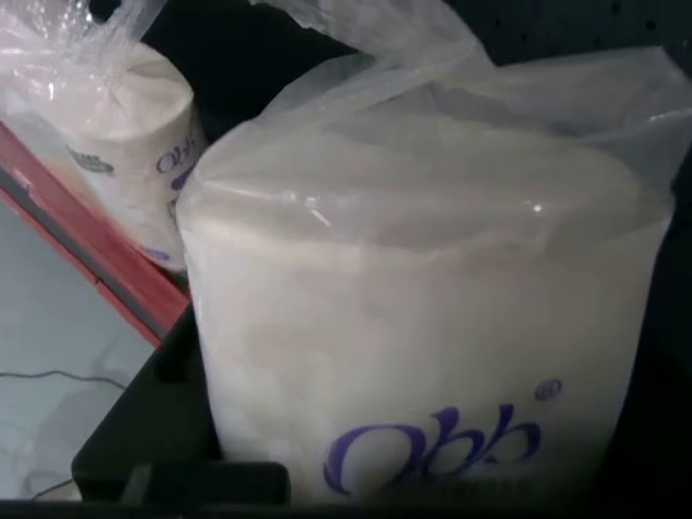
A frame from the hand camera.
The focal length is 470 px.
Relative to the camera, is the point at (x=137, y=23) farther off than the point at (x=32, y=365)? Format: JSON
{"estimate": false}
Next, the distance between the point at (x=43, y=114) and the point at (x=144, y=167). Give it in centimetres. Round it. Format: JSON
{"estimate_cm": 6}
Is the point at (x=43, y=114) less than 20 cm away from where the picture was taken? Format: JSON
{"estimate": false}
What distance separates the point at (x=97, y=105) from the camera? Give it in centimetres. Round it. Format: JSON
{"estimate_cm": 24}
